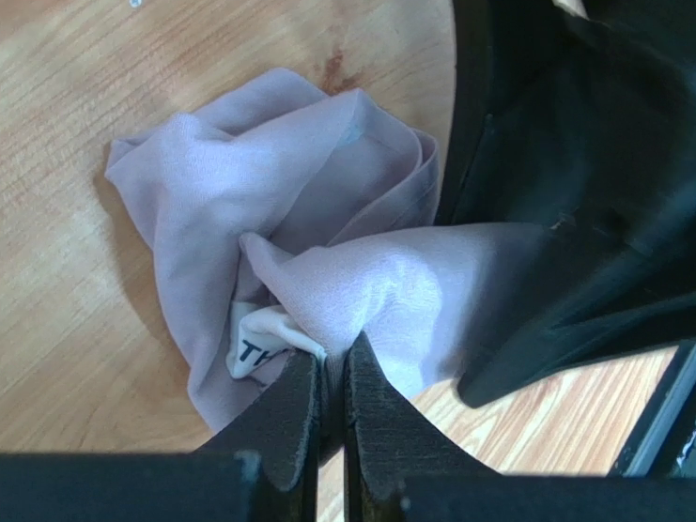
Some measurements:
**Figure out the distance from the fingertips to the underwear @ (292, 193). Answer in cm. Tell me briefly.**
Distance from the claw tips to the underwear @ (292, 193) is estimated at 4.6 centimeters.

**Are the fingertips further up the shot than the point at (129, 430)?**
Yes.

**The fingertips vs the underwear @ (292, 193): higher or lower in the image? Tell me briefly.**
In the image, the fingertips appear lower than the underwear @ (292, 193).

